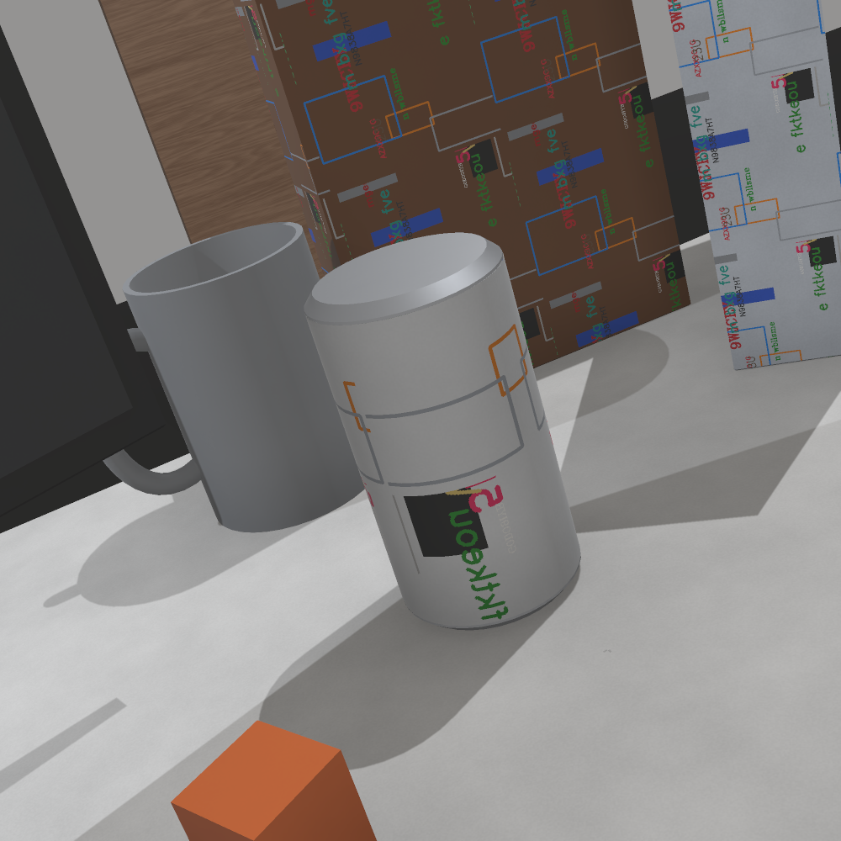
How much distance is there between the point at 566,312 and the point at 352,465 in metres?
0.145

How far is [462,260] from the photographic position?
1.140 feet

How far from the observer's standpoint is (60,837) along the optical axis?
34.9 cm

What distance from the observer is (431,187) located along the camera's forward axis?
524mm

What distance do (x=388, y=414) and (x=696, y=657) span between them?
119 mm

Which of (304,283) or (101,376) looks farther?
(304,283)

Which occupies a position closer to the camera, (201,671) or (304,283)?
(201,671)

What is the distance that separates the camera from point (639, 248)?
568 mm

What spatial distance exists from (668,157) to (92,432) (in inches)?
170.20

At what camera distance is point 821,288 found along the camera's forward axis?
1.569 feet

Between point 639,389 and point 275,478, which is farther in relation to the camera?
point 639,389

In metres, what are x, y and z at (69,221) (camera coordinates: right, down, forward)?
(-0.112, -0.063, 0.360)

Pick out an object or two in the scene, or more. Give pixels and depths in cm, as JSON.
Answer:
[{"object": "mug", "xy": [242, 379], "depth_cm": 46.2}]

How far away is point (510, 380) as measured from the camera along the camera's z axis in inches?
13.93

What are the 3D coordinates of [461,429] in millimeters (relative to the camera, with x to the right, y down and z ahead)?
(13, 3, 349)

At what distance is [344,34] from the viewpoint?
49.0cm

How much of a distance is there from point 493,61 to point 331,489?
0.207 meters

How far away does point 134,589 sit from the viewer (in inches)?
18.88
